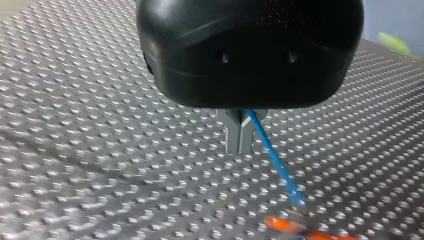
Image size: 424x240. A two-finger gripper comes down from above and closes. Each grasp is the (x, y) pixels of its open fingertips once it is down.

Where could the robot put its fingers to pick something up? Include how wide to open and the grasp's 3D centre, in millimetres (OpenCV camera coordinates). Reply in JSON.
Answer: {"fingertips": [[255, 153], [310, 189]], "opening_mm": 66, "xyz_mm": [71, 46, 318]}

